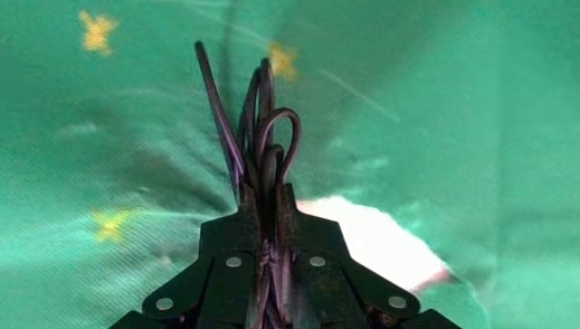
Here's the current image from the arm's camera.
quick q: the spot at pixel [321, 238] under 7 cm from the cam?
no

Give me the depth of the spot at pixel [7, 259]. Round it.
16 cm

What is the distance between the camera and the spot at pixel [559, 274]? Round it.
23 cm

